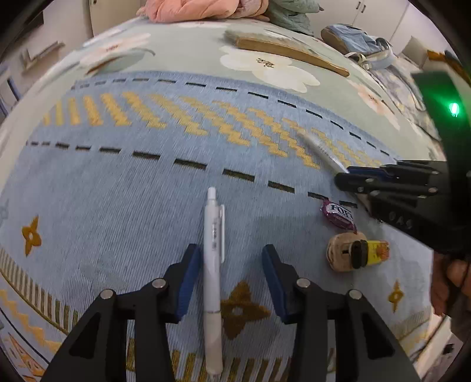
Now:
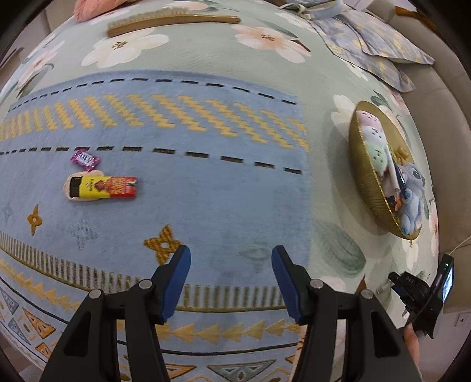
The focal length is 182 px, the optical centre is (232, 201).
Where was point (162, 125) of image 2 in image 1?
hidden
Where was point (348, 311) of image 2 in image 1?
on the gripper
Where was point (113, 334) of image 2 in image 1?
on the gripper
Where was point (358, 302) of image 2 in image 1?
on the gripper
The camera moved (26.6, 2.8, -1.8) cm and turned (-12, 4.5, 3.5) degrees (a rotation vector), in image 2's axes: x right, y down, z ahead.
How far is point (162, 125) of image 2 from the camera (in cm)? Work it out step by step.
In image 1: hidden, so can't triangulate
Depth ~ 19.9 cm
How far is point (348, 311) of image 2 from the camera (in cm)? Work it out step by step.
In image 1: it moves with the camera, so can't triangulate
Depth ~ 6.1 cm
